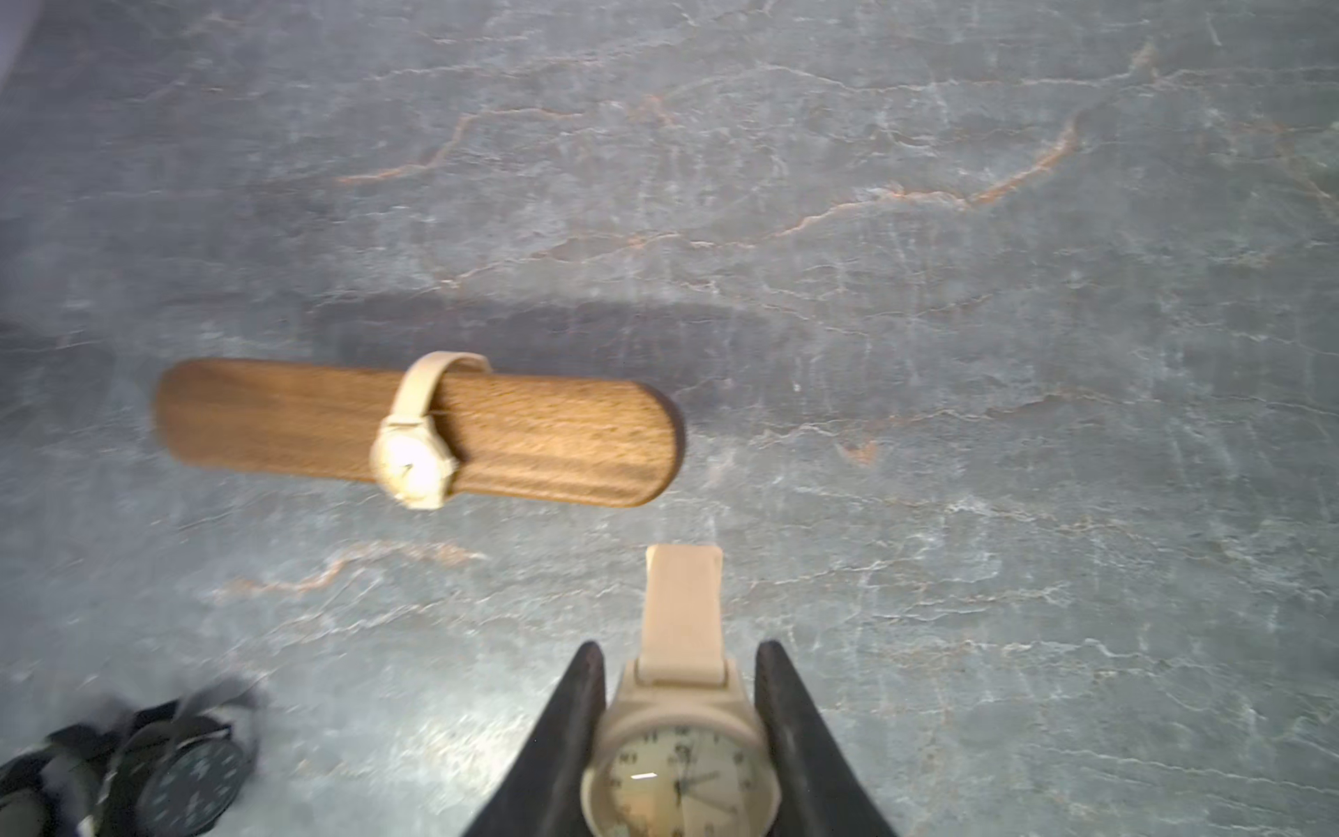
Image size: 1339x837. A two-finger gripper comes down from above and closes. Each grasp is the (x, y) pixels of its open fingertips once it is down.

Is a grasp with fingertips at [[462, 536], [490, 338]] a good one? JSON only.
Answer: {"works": true}

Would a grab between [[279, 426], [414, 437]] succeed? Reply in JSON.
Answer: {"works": false, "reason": "too_narrow"}

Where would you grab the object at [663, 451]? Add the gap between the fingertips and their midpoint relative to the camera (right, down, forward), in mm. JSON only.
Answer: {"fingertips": [[406, 541], [418, 349]], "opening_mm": 86, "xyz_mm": [-124, 15, 223]}

